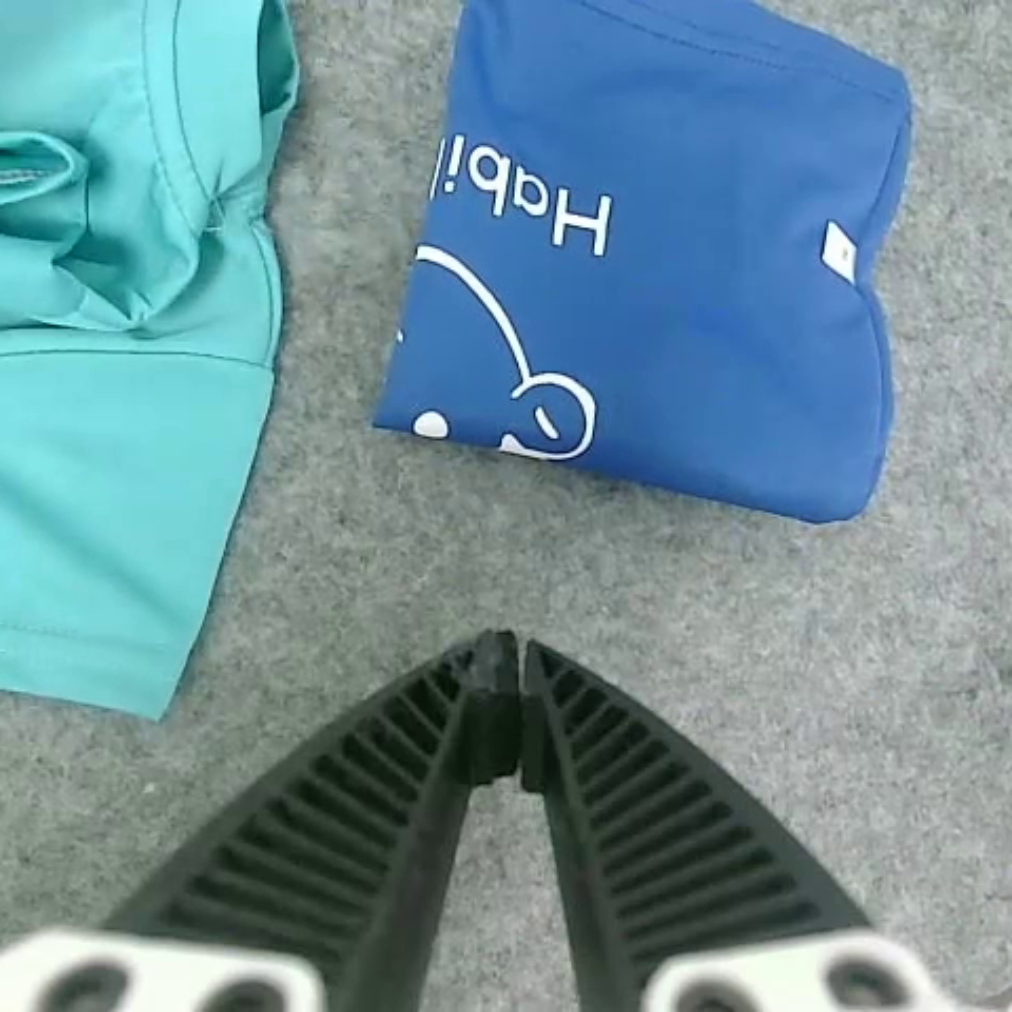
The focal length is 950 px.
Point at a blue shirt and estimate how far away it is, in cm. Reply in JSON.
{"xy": [665, 273], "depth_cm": 29.4}
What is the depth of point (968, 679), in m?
0.335
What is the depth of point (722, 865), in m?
0.090
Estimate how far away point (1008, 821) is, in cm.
33.3
